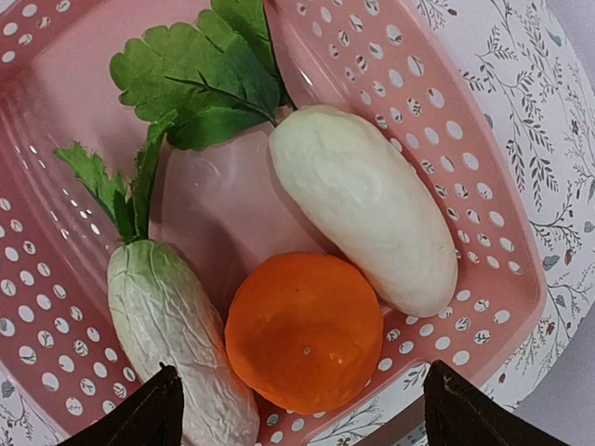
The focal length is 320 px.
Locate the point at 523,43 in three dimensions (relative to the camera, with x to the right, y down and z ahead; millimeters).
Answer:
(196, -155, 197)

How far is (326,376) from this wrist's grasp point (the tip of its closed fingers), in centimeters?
4.1

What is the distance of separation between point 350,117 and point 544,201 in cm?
20.9

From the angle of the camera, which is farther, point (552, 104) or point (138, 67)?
point (552, 104)

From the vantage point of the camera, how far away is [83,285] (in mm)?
152

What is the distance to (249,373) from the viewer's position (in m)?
0.127

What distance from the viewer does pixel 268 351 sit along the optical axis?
4.88 inches

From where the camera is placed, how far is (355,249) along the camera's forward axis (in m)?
0.135

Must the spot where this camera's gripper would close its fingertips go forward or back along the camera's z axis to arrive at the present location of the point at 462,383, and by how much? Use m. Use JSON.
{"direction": "back", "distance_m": 0.021}

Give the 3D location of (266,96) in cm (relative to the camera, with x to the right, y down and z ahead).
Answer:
(-1.5, -5.9, 14.1)

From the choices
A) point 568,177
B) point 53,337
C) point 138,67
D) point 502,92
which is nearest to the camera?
point 53,337

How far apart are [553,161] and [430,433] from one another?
257 millimetres

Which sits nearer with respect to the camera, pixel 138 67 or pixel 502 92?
pixel 138 67

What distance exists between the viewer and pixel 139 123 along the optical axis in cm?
15.2

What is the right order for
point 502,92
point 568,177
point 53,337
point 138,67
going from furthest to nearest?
point 568,177, point 502,92, point 138,67, point 53,337

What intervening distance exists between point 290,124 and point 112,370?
153 millimetres

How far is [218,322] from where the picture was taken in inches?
5.58

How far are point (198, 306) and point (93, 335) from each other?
2.77 inches

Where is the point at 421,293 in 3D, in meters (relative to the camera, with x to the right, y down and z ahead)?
(0.057, 0.033, 0.137)

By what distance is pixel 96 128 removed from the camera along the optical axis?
0.147 metres

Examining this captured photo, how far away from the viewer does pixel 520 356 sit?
231 millimetres

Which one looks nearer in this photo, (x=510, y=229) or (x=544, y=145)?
(x=510, y=229)

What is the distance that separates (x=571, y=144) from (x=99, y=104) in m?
0.380

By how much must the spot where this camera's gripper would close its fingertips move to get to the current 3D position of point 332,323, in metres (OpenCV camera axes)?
(0.012, -0.010, 0.033)

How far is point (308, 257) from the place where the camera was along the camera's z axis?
137 millimetres

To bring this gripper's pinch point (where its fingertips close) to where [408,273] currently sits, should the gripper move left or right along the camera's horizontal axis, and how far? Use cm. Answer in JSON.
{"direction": "right", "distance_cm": 4.7}

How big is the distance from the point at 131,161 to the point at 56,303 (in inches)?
3.39
